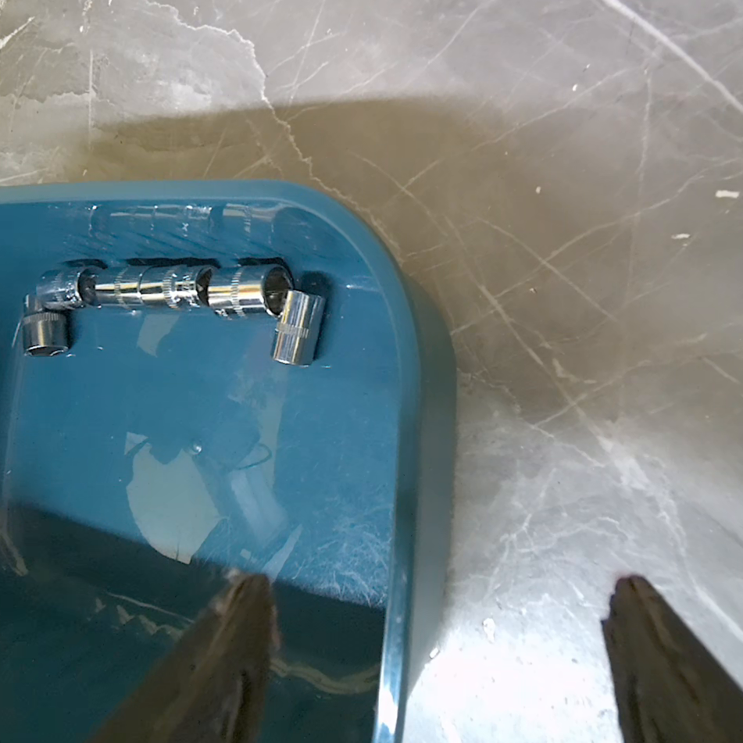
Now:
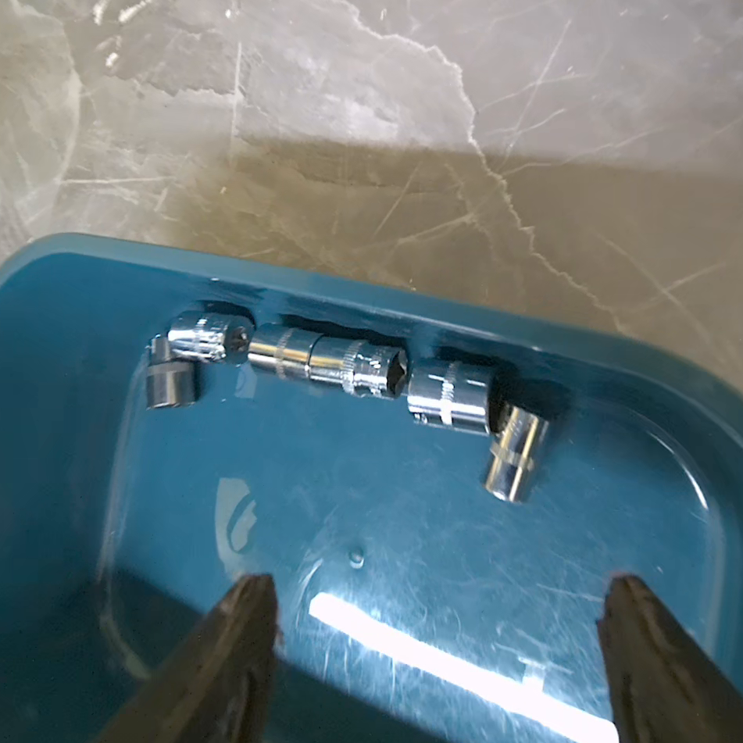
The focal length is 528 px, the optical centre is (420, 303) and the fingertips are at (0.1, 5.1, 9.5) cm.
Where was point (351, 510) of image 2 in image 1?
[191, 408]
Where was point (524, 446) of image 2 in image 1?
[298, 319]
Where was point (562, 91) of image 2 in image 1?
[324, 48]
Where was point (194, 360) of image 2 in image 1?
[63, 310]
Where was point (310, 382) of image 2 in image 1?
[146, 307]
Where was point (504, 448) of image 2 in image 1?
[283, 324]
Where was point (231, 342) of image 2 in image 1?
[83, 285]
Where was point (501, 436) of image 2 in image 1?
[282, 316]
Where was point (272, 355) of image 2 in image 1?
[113, 290]
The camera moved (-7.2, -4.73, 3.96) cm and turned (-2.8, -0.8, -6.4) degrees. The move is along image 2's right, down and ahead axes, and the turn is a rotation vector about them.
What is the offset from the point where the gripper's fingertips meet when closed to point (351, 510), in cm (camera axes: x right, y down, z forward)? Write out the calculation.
In image 1: (191, 408)
Lens distortion: small
With the camera's turn undone = (191, 408) rotated by (2.8, 0.8, 6.4) degrees = (193, 356)
Shift in x = 193 - 351 = -158 px
Pixels from centre = 193 - 420 = -227 px
Depth = (focal length · move right - pixels from centre · move ahead) / shift = (528 · (-7.2) - (-227) · 3.96) / (-158) = (-3801.6 - (-898.92)) / (-158) = -2902.68 / (-158) = 18.4 cm
Right of the camera ≈ -2.4 cm
Down from the camera ≈ 6.7 cm
From the fingertips = (right, down, depth) - fingertips = (-2.4, 6.7, 18.4) - (0.1, 5.1, 9.5) = (-2.5, 1.6, 8.9) cm
Would closing now pinch that exact spot? no
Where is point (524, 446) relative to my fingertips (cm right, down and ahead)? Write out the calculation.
In image 1: (298, 319)
Lens distortion: small
With the camera's turn undone = (298, 319) rotated by (2.8, 0.8, 6.4) degrees = (306, 280)
Shift in x = 306 - 524 = -218 px
Pixels from centre = 306 - 420 = -114 px
Depth = (focal length · move right - pixels from centre · move ahead) / shift = (528 · (-7.2) - (-114) · 3.96) / (-218) = (-3801.6 - (-451.44)) / (-218) = -3350.16 / (-218) = 15.4 cm
Right of the camera ≈ 3.0 cm
Down from the camera ≈ 3.9 cm
From the fingertips = (right, down, depth) - fingertips = (3.0, 3.9, 15.4) - (0.1, 5.1, 9.5) = (2.9, -1.2, 5.9) cm
Would closing now pinch that exact spot? no
